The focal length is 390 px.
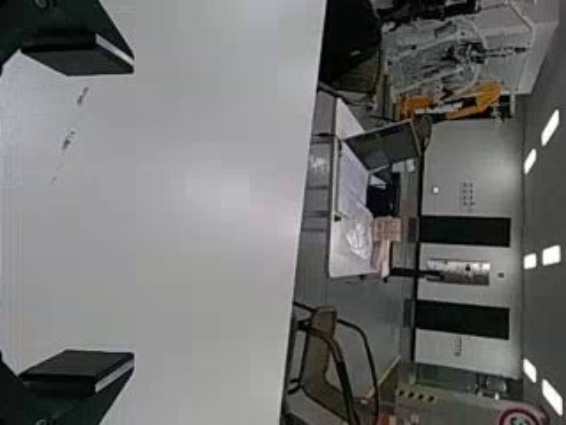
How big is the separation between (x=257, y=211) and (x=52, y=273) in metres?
0.306

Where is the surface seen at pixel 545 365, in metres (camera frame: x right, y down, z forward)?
(4.800, 2.807, 6.565)

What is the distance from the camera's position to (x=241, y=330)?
1.757ft

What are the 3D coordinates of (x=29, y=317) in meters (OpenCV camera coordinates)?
(-0.172, 0.072, 0.277)

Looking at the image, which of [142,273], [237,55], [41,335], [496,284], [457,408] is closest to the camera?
[41,335]

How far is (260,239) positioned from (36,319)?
0.328 m

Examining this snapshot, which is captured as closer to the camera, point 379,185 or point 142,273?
point 142,273

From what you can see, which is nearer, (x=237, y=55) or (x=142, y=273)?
(x=142, y=273)

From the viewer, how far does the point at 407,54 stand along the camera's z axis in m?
4.947

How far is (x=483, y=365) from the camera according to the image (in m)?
8.958

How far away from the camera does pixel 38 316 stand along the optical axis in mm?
283

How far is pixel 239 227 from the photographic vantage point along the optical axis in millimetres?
522

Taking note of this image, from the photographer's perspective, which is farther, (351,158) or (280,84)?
(351,158)

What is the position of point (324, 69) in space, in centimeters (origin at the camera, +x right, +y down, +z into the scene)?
(16.5, -56.0, 149.6)

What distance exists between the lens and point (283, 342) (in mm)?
654

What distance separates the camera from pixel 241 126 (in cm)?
52.5

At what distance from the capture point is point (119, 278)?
34.2 centimetres

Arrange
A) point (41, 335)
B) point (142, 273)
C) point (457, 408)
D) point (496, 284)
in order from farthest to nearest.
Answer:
1. point (496, 284)
2. point (457, 408)
3. point (142, 273)
4. point (41, 335)

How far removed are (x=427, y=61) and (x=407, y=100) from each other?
1.464 metres

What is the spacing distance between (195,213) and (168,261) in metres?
0.064

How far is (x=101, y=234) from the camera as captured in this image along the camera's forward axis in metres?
0.325

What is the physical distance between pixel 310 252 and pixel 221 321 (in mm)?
2776

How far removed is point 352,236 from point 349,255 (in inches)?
2.96
